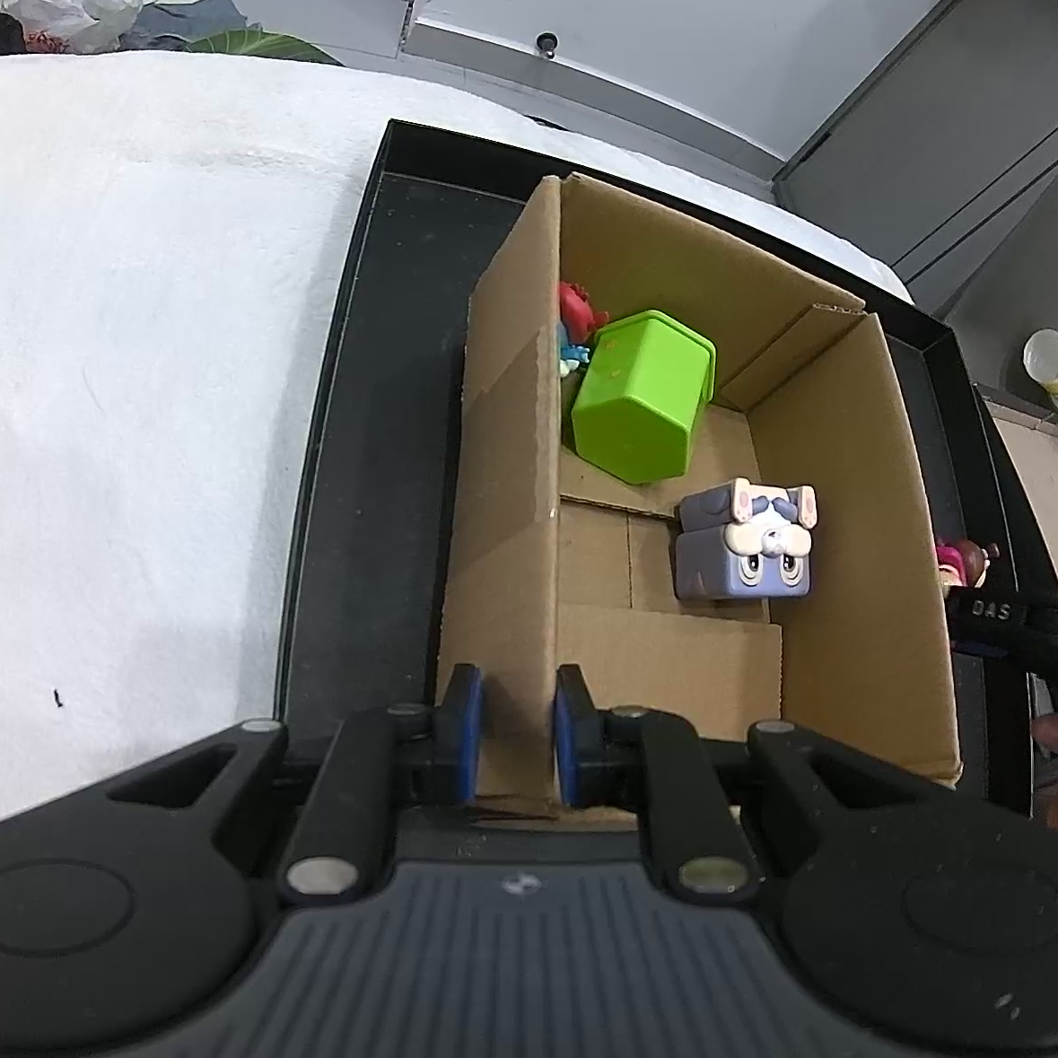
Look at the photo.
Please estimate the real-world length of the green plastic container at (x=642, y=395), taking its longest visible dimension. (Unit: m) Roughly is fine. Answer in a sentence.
At full length, the green plastic container at (x=642, y=395) measures close to 0.07 m.
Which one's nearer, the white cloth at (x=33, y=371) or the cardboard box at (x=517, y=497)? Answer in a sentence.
Of the white cloth at (x=33, y=371) and the cardboard box at (x=517, y=497), the camera is closer to the cardboard box.
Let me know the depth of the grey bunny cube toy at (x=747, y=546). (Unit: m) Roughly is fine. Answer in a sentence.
Along the camera's viewing axis, the grey bunny cube toy at (x=747, y=546) is 0.24 m out.
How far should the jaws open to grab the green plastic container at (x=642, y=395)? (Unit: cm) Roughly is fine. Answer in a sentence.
Measured across, the green plastic container at (x=642, y=395) comes to 5 cm.
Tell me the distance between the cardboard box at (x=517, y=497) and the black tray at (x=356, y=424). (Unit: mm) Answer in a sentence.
distance from the cardboard box at (x=517, y=497) to the black tray at (x=356, y=424) is roughly 107 mm
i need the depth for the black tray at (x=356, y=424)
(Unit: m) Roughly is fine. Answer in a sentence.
The z-distance from the camera to the black tray at (x=356, y=424) is 0.25 m.
